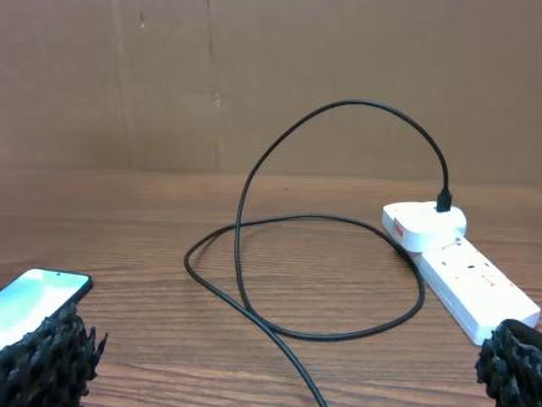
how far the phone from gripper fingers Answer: around 36.8 centimeters
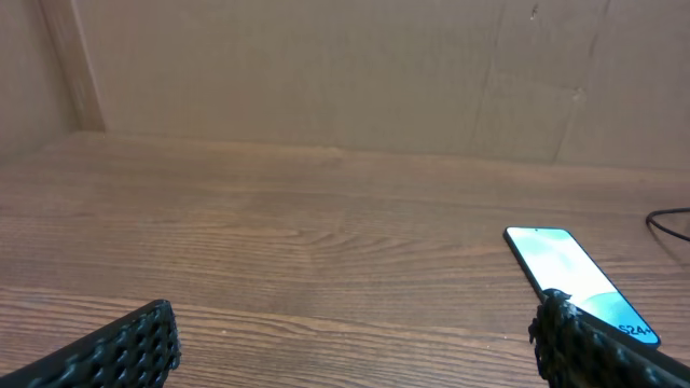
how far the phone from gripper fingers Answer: around 34.1 centimeters
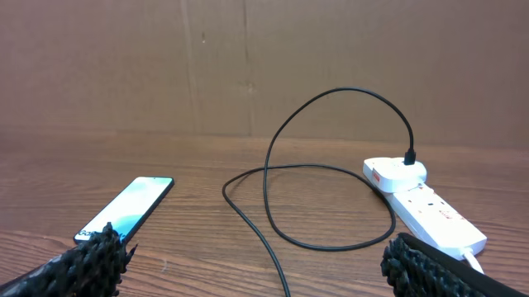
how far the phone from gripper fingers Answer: around 37.0 centimeters
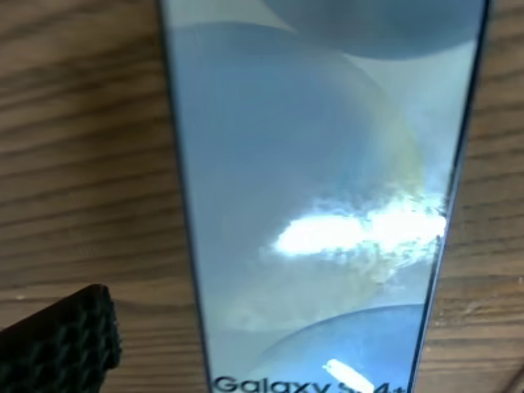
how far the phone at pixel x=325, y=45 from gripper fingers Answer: around 6.0 centimeters
